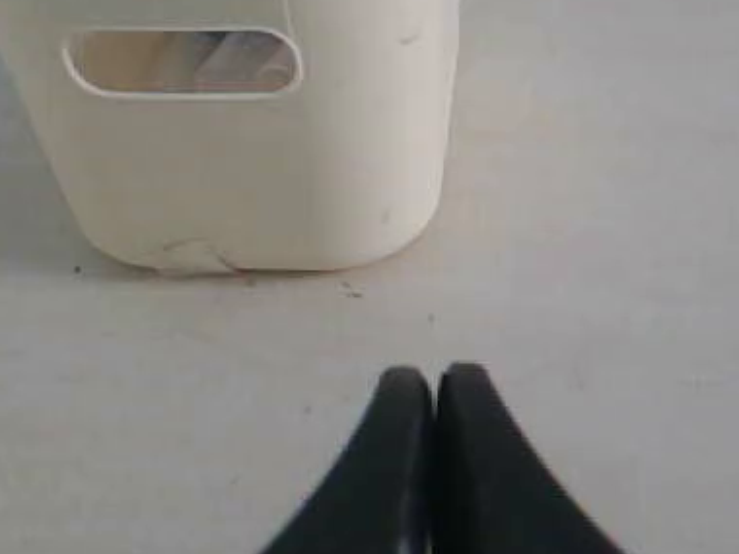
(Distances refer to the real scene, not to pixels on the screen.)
Distance (the spot at pixel x=238, y=345, the spot at pixel x=310, y=428)	5.2 centimetres
the spot at pixel x=238, y=345 depth (from camera)	37.2 centimetres
lens-to-spot at pixel x=96, y=317 distance	39.2 centimetres
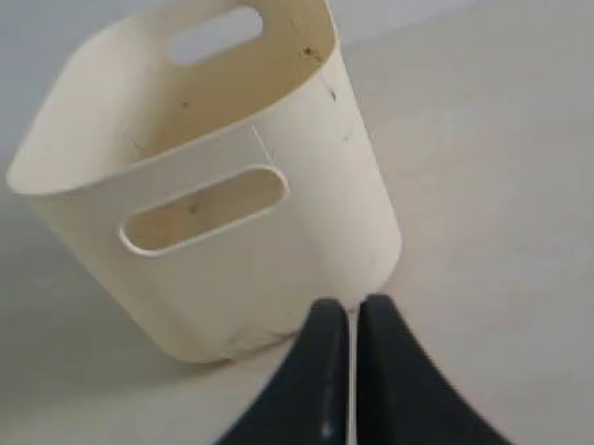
Distance (the spot at pixel x=494, y=225, the spot at pixel x=47, y=370)	29.1 centimetres
the spot at pixel x=278, y=384 depth (from camera)	8.9 centimetres
lens-to-spot at pixel x=47, y=370 distance	45.7 centimetres
